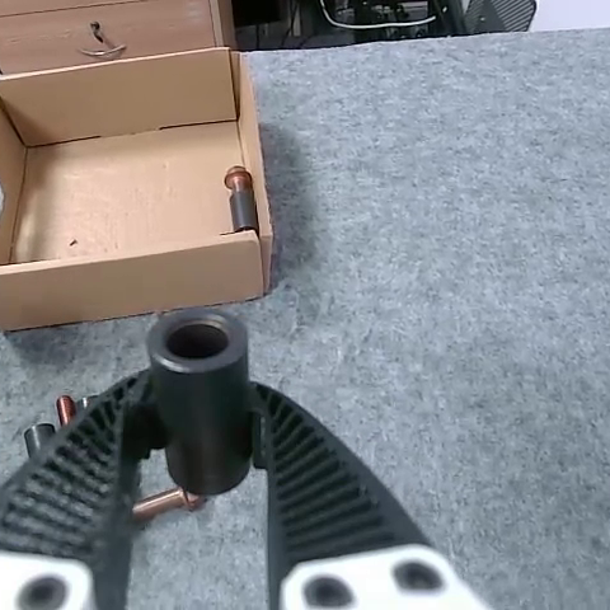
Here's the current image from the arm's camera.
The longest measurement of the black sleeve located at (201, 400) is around 0.04 m.
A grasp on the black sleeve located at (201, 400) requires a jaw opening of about 0.02 m.
